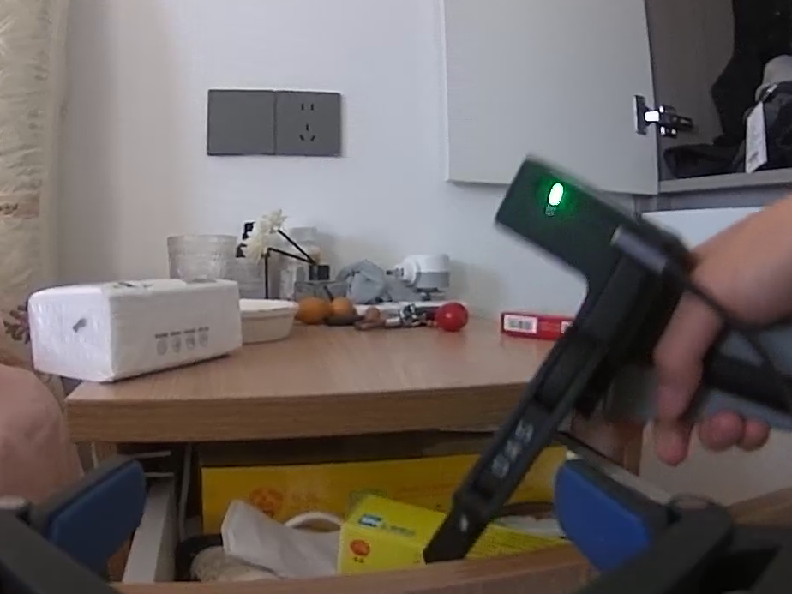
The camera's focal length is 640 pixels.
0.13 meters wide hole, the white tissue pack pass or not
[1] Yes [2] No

1

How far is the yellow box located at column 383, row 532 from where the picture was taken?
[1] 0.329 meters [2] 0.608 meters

1

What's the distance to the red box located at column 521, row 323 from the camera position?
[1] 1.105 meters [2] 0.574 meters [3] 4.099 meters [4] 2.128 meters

2

